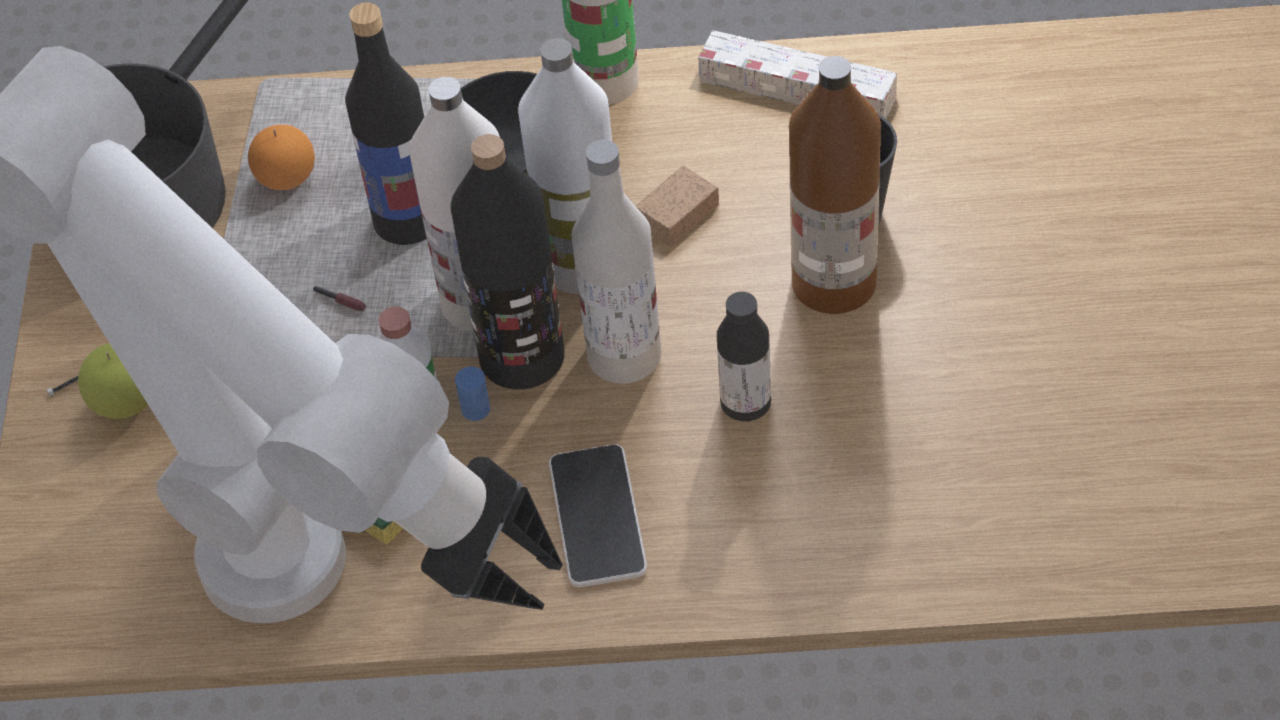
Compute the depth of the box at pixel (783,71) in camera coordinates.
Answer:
2.58 m.
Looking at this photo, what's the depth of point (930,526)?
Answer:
2.25 m.
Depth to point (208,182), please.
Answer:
2.50 m.
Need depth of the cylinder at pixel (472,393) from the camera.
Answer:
2.32 m.
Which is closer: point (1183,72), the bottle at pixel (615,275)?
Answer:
The bottle at pixel (615,275).
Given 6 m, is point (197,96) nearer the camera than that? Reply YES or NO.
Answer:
YES.
